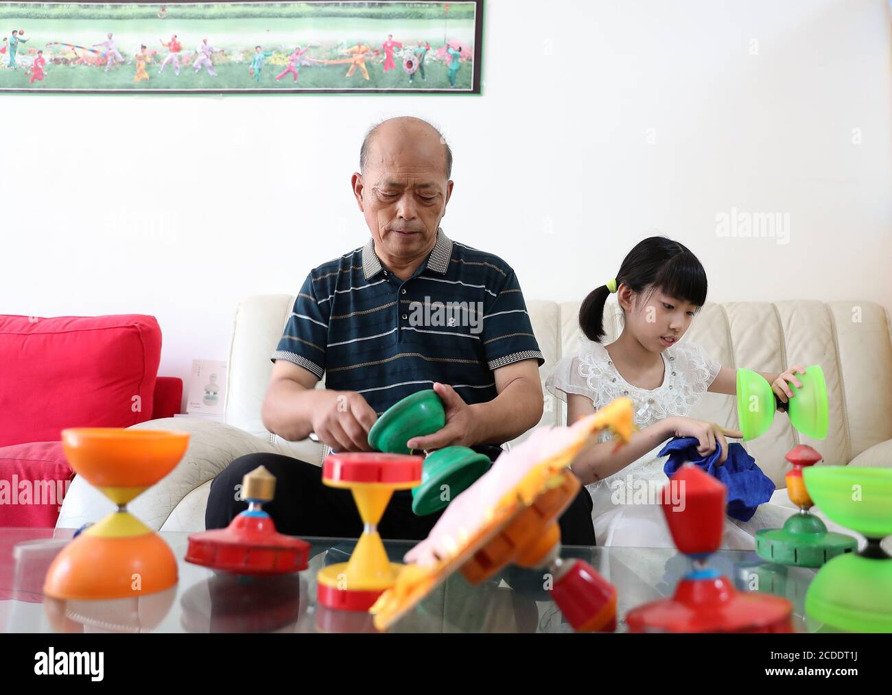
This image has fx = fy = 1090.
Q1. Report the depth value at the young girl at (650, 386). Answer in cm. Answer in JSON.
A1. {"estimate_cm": 212.2}

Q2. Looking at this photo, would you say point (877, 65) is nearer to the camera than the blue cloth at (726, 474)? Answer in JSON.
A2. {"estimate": false}

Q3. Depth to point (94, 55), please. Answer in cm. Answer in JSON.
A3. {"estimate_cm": 295.0}

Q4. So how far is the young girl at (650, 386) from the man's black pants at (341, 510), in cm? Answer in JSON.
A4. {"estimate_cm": 75.5}

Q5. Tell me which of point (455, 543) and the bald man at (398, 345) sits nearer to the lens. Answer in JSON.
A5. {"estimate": "point (455, 543)"}

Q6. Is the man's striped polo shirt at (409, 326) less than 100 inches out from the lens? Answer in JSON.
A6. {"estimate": true}

